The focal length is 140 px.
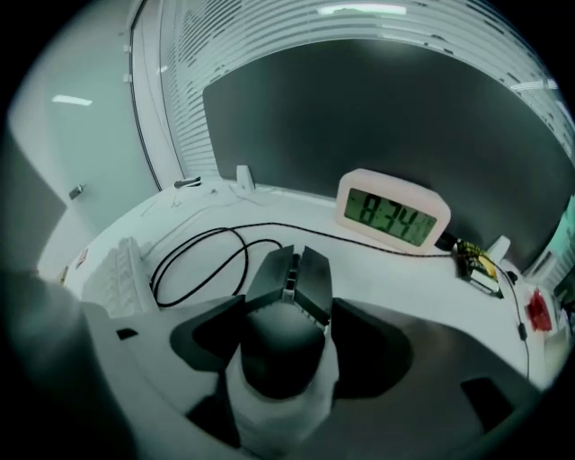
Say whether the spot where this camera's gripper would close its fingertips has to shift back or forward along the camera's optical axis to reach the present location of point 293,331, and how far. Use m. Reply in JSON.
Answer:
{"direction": "back", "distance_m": 0.024}

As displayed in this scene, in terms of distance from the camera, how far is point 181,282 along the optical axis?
0.420 ft

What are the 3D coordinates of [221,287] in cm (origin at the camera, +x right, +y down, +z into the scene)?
(-7.0, 6.0, 12.6)

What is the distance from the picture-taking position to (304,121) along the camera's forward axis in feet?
0.56

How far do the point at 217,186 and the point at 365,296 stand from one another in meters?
0.40

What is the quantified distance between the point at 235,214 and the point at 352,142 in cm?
21.5

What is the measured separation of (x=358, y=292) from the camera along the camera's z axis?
0.11 metres

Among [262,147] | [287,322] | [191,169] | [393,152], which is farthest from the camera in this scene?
[191,169]

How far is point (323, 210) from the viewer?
8.73 inches

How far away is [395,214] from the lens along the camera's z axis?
133mm

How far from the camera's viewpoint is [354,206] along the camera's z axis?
6.39 inches

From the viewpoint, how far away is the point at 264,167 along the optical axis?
0.26m

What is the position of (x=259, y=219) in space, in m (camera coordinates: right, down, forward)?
(-0.047, -0.017, 0.212)

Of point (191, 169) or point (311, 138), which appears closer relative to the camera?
point (311, 138)

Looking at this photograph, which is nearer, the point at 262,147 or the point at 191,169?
the point at 262,147

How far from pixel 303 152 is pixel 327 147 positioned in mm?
41

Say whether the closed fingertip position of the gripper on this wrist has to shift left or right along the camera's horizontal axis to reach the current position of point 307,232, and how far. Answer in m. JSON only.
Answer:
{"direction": "right", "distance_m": 0.033}

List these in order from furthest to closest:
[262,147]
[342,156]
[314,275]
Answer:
1. [262,147]
2. [342,156]
3. [314,275]

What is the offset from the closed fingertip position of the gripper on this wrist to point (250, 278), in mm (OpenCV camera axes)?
(-33, -3, 28)

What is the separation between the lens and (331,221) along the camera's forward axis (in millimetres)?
199

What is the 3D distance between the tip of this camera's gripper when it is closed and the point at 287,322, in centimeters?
2.5

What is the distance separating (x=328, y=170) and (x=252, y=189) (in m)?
0.18

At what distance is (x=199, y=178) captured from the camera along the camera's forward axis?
0.39 meters

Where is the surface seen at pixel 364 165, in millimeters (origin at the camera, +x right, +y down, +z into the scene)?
(107, -92, 168)

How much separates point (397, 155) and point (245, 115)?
259 mm

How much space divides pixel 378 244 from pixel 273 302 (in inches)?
5.75

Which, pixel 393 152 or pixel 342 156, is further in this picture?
pixel 342 156
